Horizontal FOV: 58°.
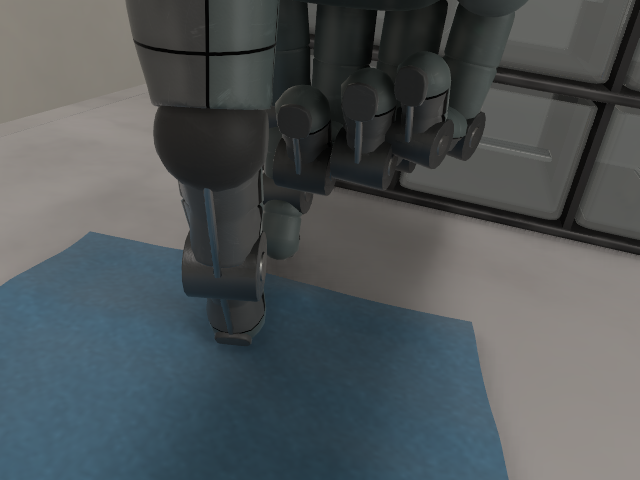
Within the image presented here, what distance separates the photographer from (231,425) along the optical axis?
0.150 metres

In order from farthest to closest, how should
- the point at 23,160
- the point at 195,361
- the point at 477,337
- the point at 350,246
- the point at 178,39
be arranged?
the point at 23,160 → the point at 350,246 → the point at 477,337 → the point at 195,361 → the point at 178,39

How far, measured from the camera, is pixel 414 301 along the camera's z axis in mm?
228

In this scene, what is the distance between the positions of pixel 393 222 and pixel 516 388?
0.417 feet

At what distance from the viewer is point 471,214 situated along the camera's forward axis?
1.037ft

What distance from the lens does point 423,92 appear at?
0.480ft

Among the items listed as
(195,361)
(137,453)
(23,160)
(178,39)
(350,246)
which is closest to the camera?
(178,39)

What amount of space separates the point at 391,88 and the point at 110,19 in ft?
1.773

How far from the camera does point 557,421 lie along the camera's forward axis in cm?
17.5

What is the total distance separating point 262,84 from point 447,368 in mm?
109

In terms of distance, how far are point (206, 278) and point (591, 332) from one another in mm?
157

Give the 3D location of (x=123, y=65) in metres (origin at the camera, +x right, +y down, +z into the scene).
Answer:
(-0.212, -0.188, 0.617)

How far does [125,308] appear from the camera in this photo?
0.187 m

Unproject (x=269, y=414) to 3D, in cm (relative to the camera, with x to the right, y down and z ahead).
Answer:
(-1.4, 4.7, 15.6)

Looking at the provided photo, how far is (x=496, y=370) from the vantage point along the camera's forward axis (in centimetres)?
19.4

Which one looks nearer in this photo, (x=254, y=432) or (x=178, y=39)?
(x=178, y=39)

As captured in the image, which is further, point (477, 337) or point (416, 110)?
point (477, 337)

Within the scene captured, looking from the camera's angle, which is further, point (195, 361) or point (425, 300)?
point (425, 300)

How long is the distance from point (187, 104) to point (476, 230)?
0.704 feet

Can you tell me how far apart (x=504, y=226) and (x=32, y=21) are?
56.8 centimetres

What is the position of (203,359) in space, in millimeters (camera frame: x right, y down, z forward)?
(-35, 36, 173)

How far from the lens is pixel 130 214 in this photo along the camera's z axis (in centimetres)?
26.4

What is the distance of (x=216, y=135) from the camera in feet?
0.401
